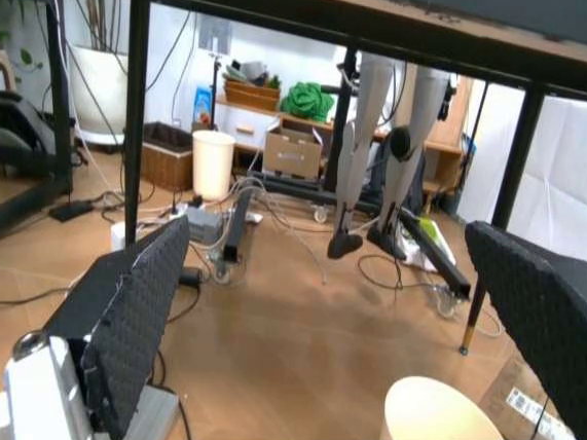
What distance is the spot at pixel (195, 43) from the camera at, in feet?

8.1 ft

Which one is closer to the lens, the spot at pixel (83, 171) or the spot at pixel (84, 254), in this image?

the spot at pixel (84, 254)

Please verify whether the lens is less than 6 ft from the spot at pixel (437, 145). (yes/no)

no

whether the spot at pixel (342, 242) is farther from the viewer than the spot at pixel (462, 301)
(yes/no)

no

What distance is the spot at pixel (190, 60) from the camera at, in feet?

8.2 ft

